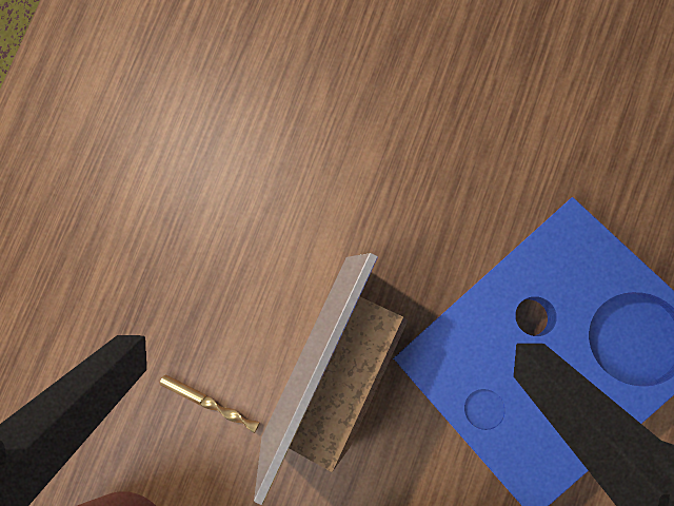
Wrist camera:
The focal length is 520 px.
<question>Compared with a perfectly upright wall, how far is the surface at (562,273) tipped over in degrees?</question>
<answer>90</answer>
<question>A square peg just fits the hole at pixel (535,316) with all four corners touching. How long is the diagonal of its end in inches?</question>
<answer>1</answer>
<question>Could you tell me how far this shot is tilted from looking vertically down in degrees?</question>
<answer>13</answer>
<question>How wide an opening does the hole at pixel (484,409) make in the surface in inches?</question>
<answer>1</answer>
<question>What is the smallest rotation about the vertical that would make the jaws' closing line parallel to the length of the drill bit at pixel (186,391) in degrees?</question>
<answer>22</answer>
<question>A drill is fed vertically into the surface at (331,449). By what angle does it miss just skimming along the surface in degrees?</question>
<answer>90</answer>
